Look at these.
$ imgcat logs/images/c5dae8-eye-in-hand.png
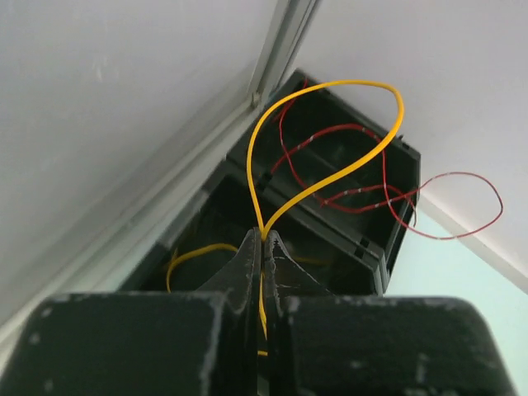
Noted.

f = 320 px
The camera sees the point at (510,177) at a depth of 31 centimetres.
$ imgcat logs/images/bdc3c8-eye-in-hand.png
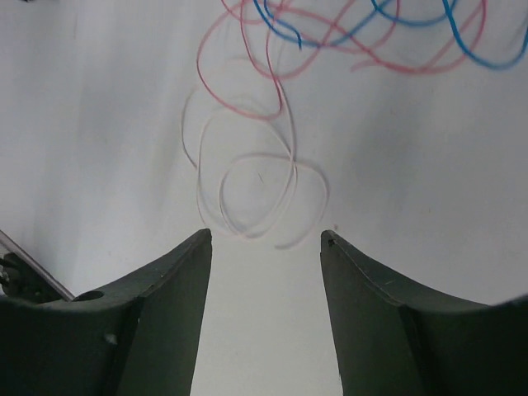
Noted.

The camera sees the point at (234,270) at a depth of 28 centimetres.
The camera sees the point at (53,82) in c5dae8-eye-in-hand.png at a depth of 15 centimetres.
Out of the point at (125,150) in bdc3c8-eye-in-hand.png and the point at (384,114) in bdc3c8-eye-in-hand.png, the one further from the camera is the point at (125,150) in bdc3c8-eye-in-hand.png.
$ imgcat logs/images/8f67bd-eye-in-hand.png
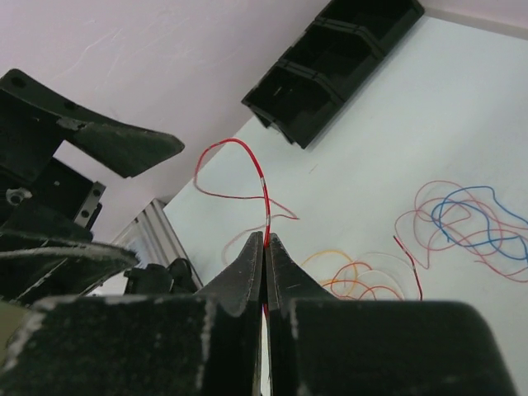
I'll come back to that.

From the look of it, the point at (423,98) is 57 centimetres from the camera.
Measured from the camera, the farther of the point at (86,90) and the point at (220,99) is the point at (220,99).
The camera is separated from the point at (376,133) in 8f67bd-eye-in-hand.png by 59 centimetres.
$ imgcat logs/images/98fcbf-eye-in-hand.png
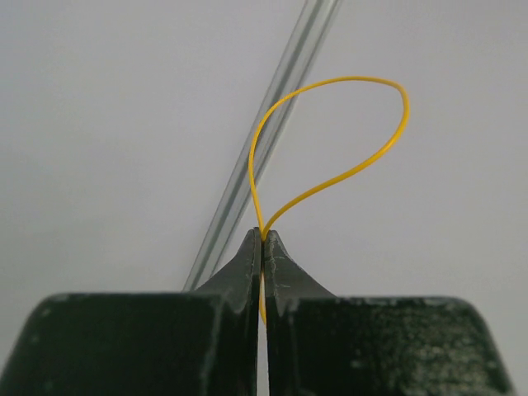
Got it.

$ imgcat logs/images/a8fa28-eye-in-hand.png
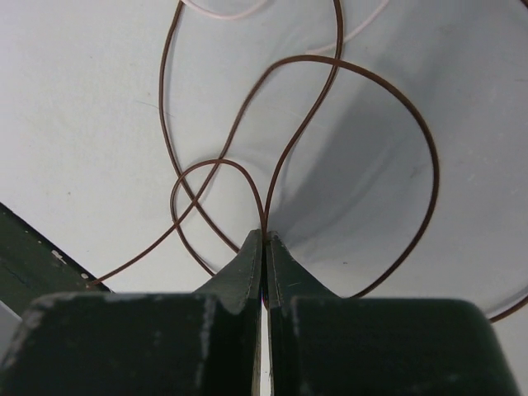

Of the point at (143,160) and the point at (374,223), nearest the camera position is the point at (374,223).
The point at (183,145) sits 15 centimetres from the camera.
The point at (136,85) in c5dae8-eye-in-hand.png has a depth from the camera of 20 centimetres.
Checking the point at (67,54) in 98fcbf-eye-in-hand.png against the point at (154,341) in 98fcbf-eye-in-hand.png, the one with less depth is the point at (154,341) in 98fcbf-eye-in-hand.png.
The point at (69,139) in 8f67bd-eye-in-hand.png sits 23 centimetres from the camera.
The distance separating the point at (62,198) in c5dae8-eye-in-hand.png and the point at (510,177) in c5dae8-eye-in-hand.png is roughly 39 centimetres.
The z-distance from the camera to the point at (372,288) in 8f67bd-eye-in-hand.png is 47 centimetres.
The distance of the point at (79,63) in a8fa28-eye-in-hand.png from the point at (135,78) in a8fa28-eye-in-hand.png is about 4 centimetres.
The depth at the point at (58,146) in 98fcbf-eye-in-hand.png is 44 centimetres.
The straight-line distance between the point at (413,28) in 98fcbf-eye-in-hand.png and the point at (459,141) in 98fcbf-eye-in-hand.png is 14 centimetres.
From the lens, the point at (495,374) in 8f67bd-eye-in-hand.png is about 3 centimetres away.
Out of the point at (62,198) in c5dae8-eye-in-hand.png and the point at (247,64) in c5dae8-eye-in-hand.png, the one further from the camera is the point at (247,64) in c5dae8-eye-in-hand.png.
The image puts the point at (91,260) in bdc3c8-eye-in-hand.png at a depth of 38 centimetres.
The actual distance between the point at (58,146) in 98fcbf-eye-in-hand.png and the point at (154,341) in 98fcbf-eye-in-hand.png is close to 50 centimetres.
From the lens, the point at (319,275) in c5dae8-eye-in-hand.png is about 29 centimetres away.
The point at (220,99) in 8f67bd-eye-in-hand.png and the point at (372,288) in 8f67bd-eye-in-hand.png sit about 54 centimetres from each other.
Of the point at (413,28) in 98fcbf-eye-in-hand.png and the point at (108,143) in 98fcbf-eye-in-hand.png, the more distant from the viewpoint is the point at (108,143) in 98fcbf-eye-in-hand.png.
